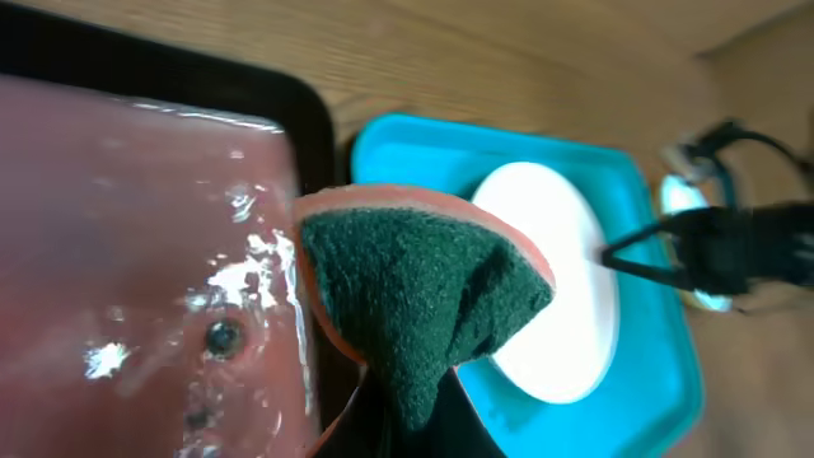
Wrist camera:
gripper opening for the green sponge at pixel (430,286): 3.4 cm
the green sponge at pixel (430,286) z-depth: 7.7 cm
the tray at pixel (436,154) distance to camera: 31.4 cm
